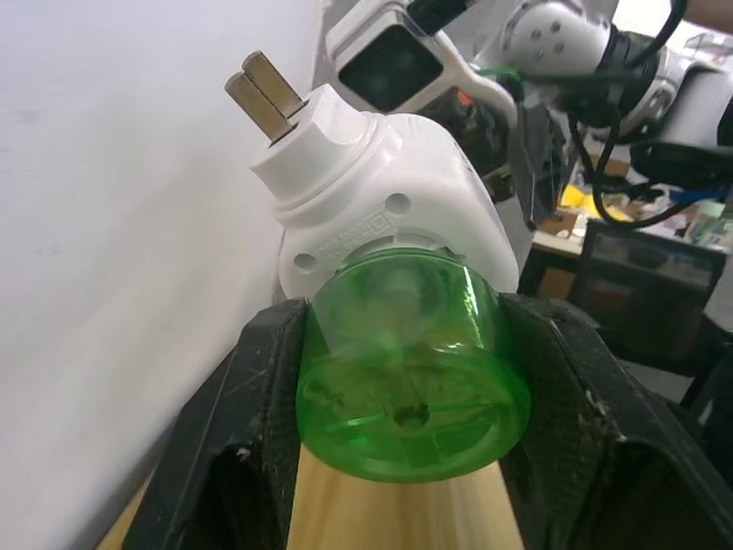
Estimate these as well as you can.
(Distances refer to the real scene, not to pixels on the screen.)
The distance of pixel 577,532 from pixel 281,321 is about 5.7 cm.
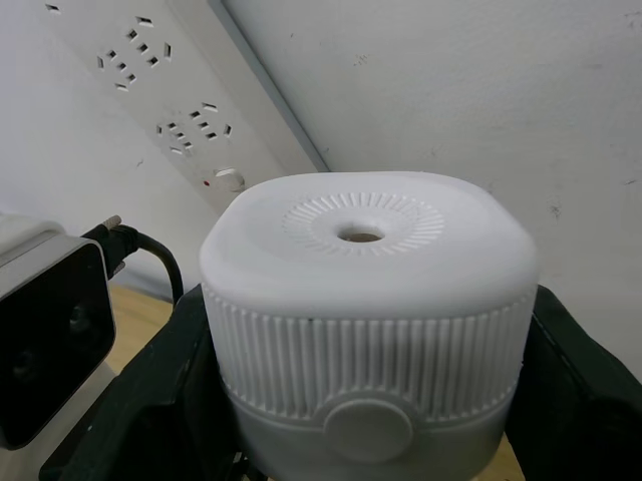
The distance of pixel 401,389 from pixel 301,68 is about 16.7 cm.
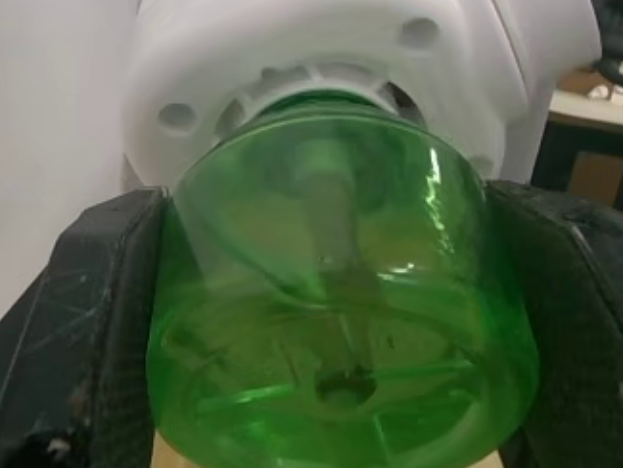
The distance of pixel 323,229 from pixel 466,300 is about 1.6 cm.
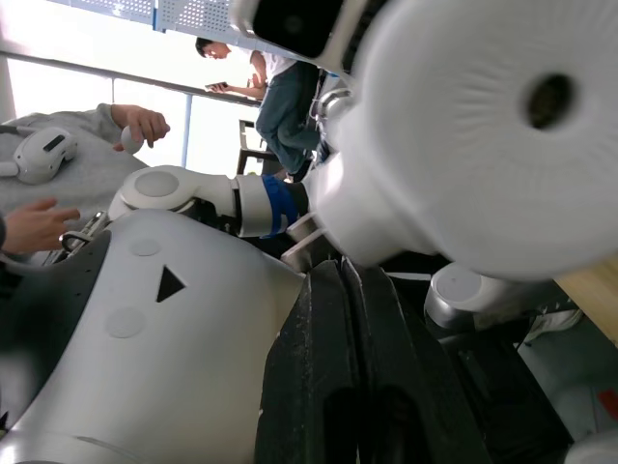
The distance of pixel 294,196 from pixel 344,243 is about 31.7 cm.
